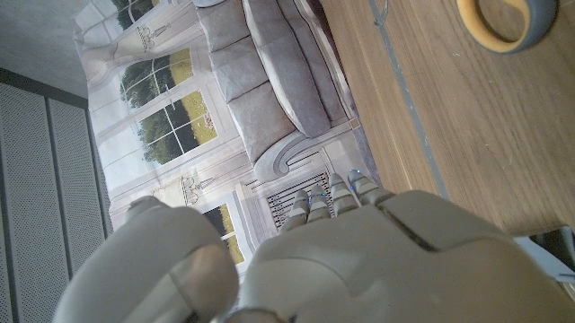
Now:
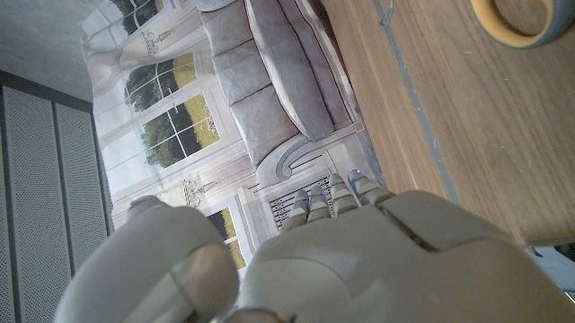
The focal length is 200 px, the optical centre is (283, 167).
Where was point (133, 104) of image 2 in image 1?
[129, 100]
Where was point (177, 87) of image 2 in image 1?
[174, 83]
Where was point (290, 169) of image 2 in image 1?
[287, 165]
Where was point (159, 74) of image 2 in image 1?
[155, 70]
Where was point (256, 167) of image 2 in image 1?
[253, 163]
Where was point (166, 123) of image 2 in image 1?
[163, 119]
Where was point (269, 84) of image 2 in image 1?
[267, 81]
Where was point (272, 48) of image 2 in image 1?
[269, 44]
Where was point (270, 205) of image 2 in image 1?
[268, 201]
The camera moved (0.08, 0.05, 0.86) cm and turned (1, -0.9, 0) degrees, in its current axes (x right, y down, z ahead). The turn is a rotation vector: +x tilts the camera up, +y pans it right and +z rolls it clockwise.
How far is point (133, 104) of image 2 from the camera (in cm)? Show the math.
In image 1: (129, 100)
Lens distortion: small, but non-square pixels can throw off triangulation
Estimated depth ≈ 71.0 cm
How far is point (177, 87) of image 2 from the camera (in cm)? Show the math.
In image 1: (174, 83)
Lens distortion: small, but non-square pixels can throw off triangulation
Estimated depth ≈ 67.1 cm
